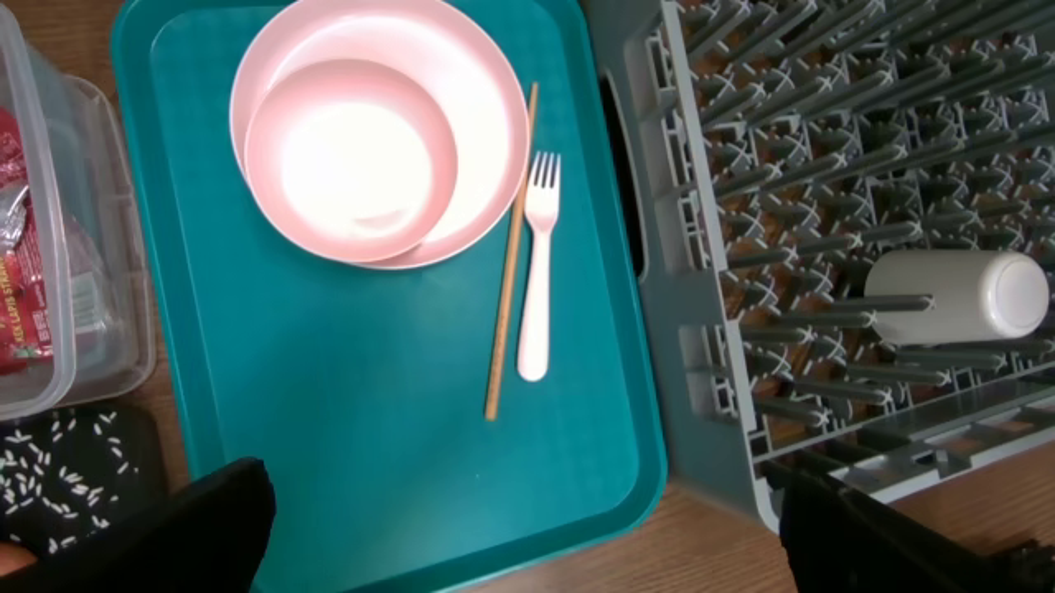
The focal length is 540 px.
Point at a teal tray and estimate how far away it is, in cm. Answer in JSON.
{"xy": [332, 353], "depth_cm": 34.7}
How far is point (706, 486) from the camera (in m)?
0.358
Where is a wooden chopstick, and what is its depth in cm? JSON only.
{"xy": [533, 101], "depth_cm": 38.7}
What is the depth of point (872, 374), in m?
0.412
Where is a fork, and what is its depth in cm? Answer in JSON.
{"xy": [544, 190], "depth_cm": 38.1}
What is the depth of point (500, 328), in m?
0.370
